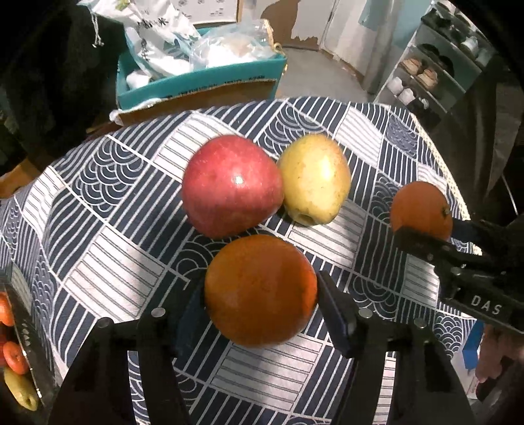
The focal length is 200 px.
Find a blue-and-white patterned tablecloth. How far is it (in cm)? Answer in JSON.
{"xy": [108, 261], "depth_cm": 13.1}
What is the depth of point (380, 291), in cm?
17.1
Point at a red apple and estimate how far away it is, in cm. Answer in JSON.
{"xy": [231, 186], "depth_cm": 11.1}
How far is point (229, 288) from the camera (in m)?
0.087
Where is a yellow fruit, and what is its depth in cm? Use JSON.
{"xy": [314, 178], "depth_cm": 13.6}
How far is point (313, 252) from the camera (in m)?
0.178
